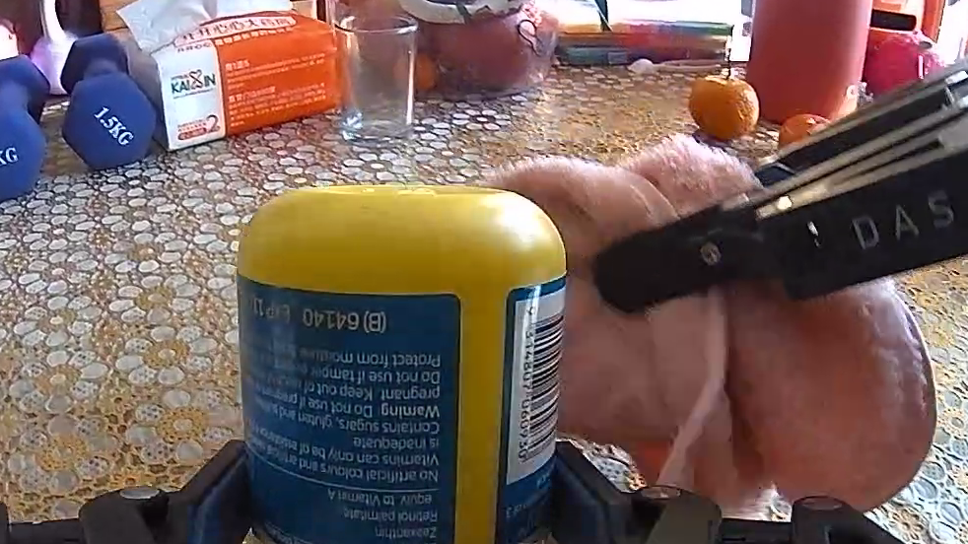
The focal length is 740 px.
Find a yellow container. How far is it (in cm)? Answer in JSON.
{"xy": [399, 410], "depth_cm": 9.8}
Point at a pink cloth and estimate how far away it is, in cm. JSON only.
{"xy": [751, 372], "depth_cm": 16.2}
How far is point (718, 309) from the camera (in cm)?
16.4
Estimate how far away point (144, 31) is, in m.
0.468
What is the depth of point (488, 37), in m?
0.541
